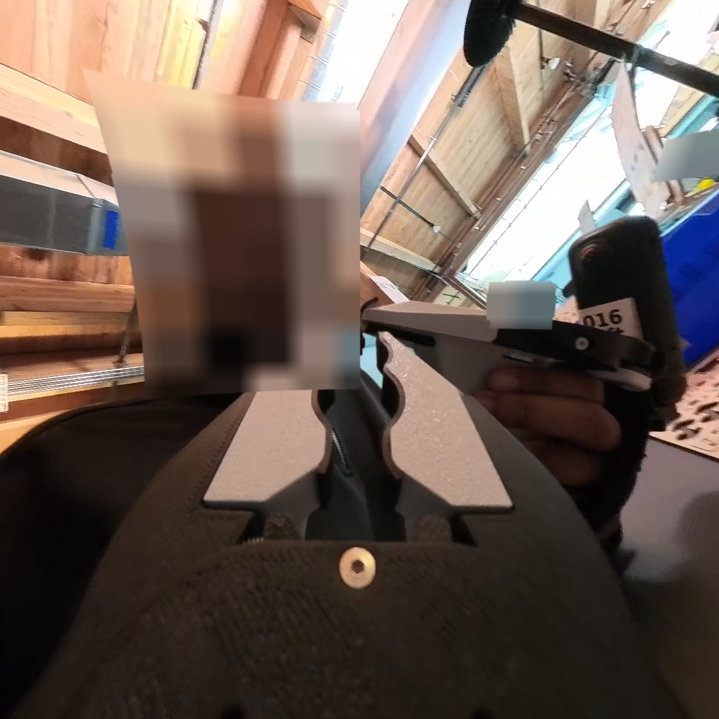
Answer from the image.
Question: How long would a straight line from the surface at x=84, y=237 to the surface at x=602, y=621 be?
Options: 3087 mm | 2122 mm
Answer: 2122 mm

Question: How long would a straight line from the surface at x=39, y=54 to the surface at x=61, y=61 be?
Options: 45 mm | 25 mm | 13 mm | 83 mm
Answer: 83 mm

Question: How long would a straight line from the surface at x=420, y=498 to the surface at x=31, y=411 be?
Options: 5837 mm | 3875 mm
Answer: 3875 mm

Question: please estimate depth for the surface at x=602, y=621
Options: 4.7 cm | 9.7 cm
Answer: 4.7 cm

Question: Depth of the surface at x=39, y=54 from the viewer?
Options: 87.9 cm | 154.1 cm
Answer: 154.1 cm

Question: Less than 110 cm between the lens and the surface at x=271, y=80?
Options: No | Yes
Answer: No

